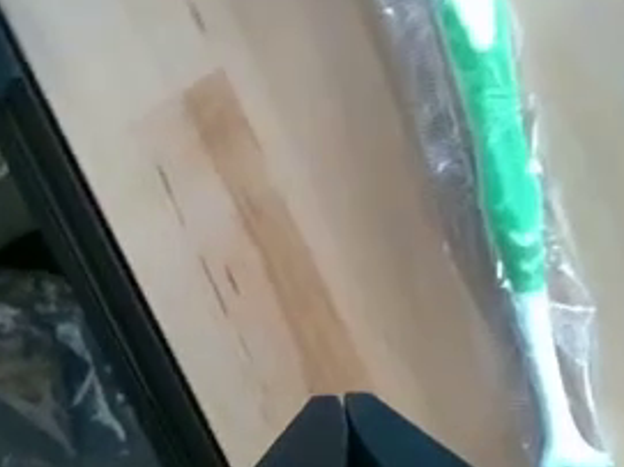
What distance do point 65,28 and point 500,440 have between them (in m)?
0.144

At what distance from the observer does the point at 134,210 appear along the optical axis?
0.626 feet

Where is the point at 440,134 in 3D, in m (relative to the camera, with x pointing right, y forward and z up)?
(0.026, 0.158, 0.020)

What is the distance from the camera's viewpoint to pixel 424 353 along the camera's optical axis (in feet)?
0.555

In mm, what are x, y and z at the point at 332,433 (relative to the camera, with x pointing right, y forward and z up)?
(2, 88, -24)

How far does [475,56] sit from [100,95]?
0.093 metres

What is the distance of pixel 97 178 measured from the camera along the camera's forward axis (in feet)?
0.632

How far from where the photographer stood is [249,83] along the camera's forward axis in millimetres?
172

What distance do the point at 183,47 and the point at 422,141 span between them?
0.061 meters

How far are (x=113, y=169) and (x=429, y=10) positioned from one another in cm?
8.7

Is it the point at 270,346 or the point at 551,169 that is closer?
the point at 551,169

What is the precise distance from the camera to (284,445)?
0.084m

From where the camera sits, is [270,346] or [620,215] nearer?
[620,215]

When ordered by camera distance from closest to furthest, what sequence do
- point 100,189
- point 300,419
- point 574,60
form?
1. point 300,419
2. point 574,60
3. point 100,189

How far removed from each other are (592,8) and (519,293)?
5.6 centimetres

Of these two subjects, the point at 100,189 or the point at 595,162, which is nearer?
the point at 595,162

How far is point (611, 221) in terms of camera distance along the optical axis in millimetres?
149

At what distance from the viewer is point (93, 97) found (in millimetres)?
188

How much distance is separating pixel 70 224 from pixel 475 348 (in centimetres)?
11.1

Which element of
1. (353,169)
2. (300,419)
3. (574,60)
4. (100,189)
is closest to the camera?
(300,419)

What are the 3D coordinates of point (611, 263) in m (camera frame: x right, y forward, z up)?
(0.059, 0.150, -0.006)

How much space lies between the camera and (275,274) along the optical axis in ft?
0.590

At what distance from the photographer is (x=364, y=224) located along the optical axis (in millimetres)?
169
